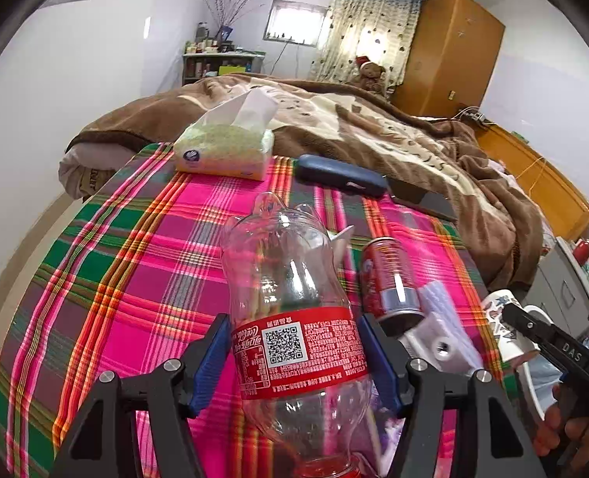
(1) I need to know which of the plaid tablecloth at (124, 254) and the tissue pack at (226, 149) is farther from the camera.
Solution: The tissue pack.
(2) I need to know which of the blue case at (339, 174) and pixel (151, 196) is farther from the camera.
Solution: The blue case at (339, 174).
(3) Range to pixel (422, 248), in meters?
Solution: 0.299 meters.
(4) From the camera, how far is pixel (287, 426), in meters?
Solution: 0.074 meters.
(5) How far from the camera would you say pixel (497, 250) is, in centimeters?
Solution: 60.0 centimeters.
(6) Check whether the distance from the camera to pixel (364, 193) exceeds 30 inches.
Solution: No.
